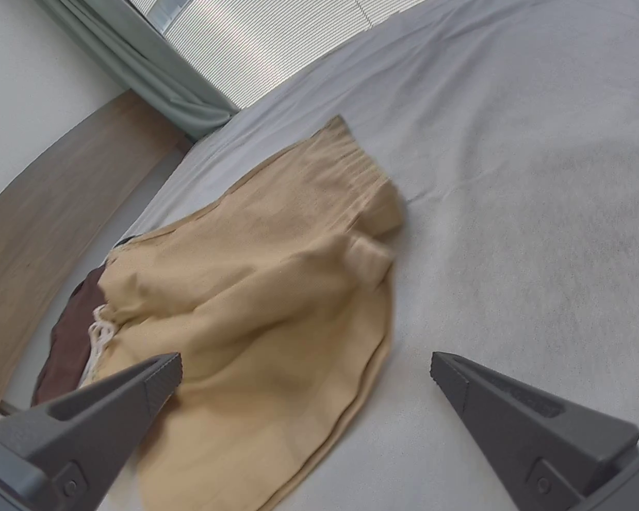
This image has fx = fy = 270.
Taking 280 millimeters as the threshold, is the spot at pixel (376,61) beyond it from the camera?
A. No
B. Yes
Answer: B
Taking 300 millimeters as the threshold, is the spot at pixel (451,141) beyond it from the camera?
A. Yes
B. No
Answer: B
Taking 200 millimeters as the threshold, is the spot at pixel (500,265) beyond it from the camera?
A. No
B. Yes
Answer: A
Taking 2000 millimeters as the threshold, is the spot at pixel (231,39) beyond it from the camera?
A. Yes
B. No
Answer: B
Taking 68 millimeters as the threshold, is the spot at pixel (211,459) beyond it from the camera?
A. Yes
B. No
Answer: A
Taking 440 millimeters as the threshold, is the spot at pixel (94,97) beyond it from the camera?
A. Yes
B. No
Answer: A
